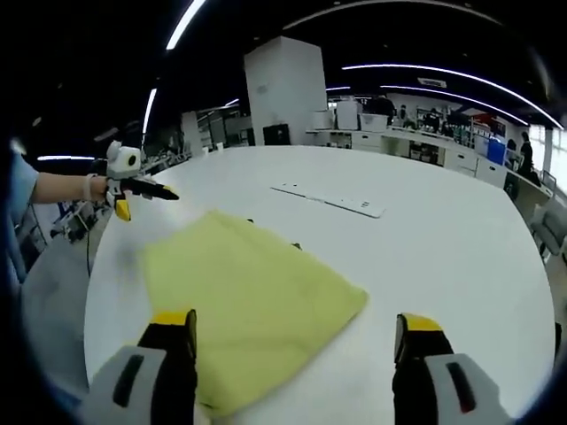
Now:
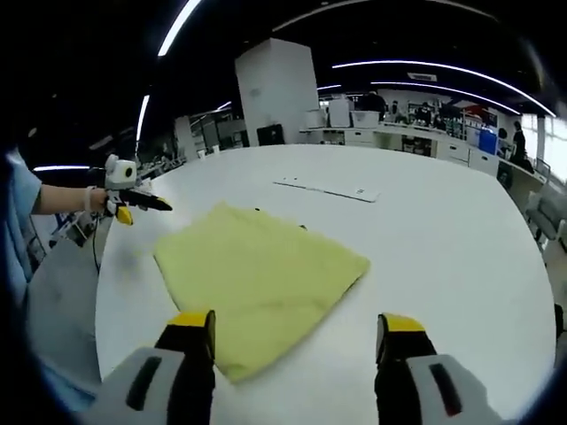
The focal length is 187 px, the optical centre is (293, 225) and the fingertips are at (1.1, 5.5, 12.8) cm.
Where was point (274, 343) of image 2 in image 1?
[255, 384]
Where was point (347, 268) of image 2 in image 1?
[341, 303]
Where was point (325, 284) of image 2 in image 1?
[314, 321]
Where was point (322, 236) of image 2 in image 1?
[315, 260]
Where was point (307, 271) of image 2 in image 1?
[296, 304]
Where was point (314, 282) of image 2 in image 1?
[302, 318]
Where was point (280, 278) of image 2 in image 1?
[265, 308]
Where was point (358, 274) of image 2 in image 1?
[352, 313]
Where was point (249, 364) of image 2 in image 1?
[227, 404]
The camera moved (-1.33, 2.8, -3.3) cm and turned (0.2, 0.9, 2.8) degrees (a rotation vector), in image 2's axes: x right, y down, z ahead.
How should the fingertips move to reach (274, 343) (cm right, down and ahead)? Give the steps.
Match in image 1: (255, 384)
Lens distortion: too large to triangulate
Depth by eye ~ 14.7 cm
Right of the camera ~ -1.8 cm
Down from the camera ~ 11.0 cm
Offset = (right, down, depth) - fingertips = (-1.8, 11.0, 14.7) - (1.1, 5.5, 12.8) = (-2.9, 5.5, 1.9) cm
Would the fingertips close on that exact spot? no
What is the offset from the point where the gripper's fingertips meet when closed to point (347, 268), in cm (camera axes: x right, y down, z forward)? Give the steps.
Match in image 1: (341, 303)
Lens distortion: too large to triangulate
Depth by eye ~ 21.0 cm
Right of the camera ~ 6.4 cm
Down from the camera ~ 5.1 cm
Offset = (right, down, depth) - fingertips = (6.4, 5.1, 21.0) - (1.1, 5.5, 12.8) = (5.3, -0.4, 8.2) cm
Would the fingertips close on that exact spot? no
